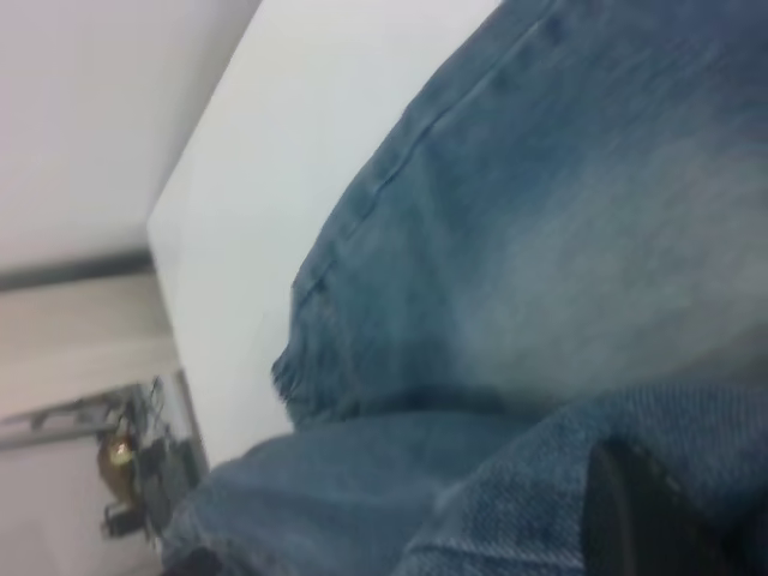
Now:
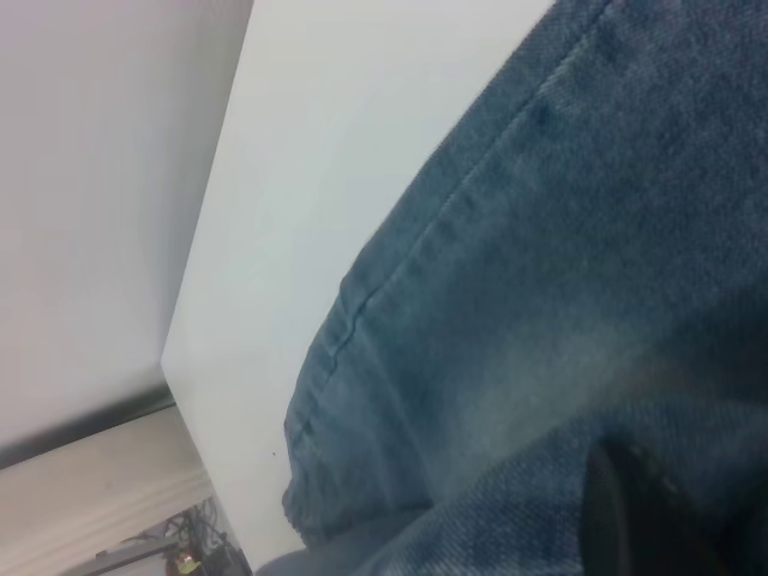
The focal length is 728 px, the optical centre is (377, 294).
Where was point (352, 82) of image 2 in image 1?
out of view
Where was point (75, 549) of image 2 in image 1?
[28, 394]
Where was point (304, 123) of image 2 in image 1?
out of view
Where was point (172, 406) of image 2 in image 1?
[148, 274]
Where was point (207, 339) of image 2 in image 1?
[211, 194]
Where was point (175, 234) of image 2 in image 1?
[201, 75]
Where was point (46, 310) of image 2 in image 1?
[54, 127]
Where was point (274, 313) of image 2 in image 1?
[302, 157]
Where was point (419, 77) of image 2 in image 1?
out of view
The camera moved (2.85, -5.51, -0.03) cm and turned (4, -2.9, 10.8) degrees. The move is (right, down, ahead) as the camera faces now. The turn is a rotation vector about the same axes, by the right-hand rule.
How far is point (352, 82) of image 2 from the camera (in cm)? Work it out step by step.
Same point in image 1: out of view, so can't triangulate
Estimated depth: about 26.4 cm
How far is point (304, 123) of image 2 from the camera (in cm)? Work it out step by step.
Same point in image 1: out of view, so can't triangulate
Estimated depth: about 30.8 cm
